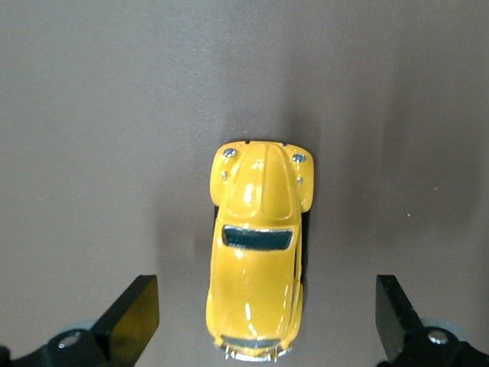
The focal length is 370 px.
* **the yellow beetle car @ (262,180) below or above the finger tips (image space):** above
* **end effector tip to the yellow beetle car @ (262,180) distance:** 4.8 cm
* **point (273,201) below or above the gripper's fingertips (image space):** above
